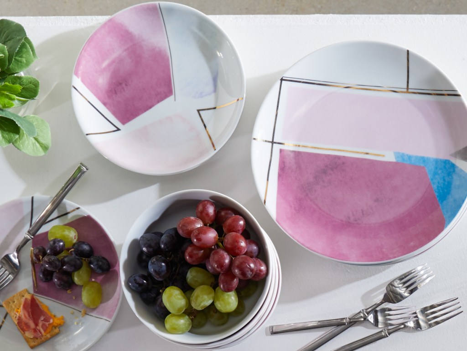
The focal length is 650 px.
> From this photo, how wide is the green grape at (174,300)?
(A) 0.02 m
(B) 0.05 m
A
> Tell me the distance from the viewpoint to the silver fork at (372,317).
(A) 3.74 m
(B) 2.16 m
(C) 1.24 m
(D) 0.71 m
D
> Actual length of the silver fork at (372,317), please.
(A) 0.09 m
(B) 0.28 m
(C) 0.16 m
C
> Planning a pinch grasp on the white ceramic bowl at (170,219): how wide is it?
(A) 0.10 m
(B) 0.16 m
B
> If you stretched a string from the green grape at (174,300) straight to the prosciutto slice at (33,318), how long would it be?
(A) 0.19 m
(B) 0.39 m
A
